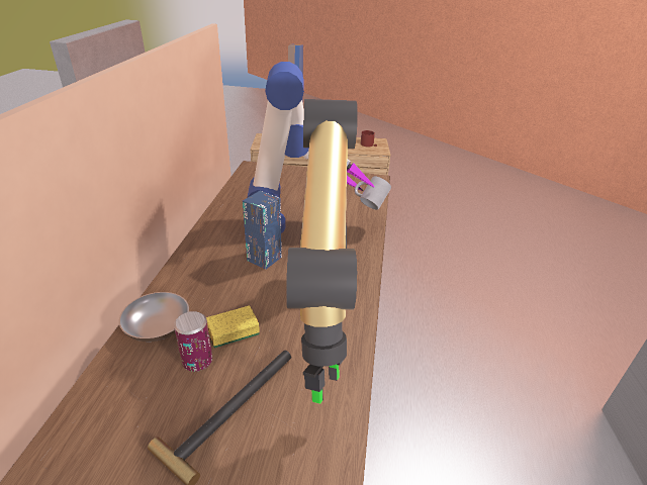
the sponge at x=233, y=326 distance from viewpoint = 1033 mm.
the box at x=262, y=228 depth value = 1193 mm.
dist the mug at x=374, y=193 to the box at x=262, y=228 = 370 mm.
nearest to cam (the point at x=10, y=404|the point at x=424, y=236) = The point at x=10, y=404.
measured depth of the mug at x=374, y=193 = 1347 mm.
